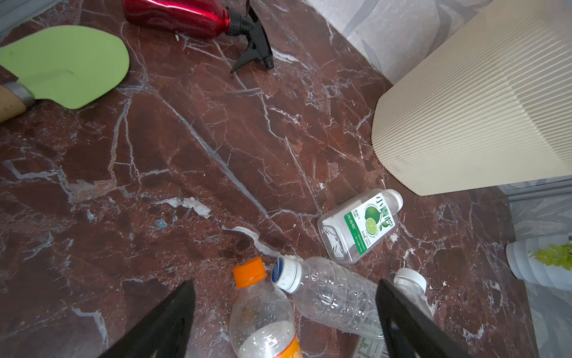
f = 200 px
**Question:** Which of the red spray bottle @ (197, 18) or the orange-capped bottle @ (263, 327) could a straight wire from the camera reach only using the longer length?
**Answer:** The red spray bottle.

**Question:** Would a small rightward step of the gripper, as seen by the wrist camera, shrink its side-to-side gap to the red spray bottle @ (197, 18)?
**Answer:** No.

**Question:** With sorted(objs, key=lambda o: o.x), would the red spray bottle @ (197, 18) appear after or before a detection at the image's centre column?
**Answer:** Before.

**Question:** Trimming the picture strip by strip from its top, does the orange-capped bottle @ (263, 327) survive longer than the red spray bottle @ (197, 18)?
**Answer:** Yes.

